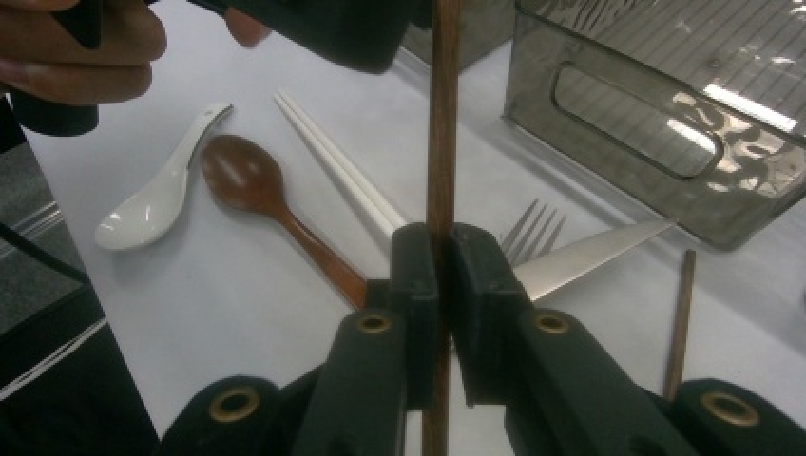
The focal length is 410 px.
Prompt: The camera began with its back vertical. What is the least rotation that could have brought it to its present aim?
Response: 59 deg

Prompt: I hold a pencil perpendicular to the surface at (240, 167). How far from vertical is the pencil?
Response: 11 deg

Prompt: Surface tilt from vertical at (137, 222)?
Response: 78 deg

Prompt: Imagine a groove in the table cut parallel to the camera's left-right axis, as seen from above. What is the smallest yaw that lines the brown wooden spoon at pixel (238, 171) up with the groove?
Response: 40 deg

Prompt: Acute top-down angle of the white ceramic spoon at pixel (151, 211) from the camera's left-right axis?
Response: 69 deg

